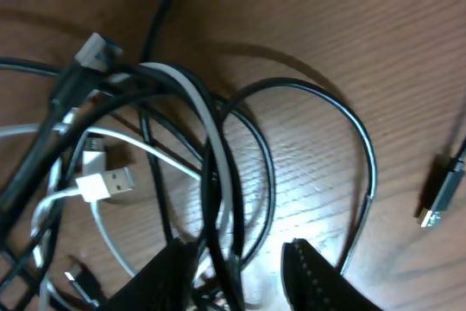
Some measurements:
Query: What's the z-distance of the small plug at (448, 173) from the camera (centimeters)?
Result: 16.4
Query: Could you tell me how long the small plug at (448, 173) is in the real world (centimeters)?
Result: 4.7
